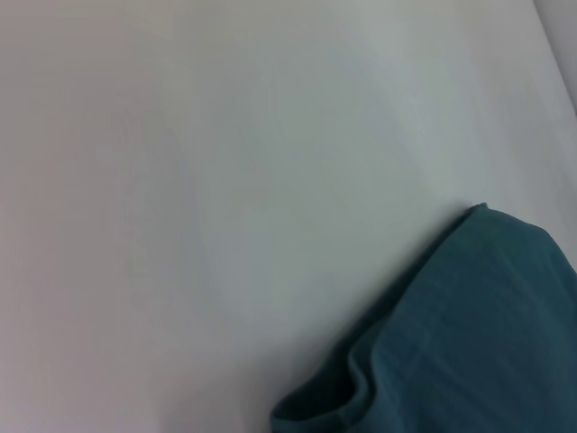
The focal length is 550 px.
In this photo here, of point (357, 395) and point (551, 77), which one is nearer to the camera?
point (357, 395)

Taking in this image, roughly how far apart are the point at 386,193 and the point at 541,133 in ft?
1.03

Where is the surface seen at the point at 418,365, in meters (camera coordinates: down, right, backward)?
(0.058, 0.054, -0.217)

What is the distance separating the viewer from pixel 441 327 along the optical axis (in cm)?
23.5

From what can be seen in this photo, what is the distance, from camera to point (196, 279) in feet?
0.62

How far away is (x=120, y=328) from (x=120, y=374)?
1.3 cm

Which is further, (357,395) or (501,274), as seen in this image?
(501,274)

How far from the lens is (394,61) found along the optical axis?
35.4cm

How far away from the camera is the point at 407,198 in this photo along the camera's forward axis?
31.2cm

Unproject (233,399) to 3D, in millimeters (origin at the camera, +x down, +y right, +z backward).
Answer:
(60, -17, -186)

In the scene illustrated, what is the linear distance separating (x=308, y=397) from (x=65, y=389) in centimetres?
9.0

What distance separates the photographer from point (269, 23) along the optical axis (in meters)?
0.27

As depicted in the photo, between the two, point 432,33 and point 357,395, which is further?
point 432,33

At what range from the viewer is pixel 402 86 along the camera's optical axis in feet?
1.15

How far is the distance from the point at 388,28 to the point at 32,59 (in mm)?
251

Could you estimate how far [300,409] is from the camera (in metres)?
0.20

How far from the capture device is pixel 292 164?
247 millimetres

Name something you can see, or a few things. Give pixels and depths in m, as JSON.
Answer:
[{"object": "blue shirt", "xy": [469, 344], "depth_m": 0.236}]
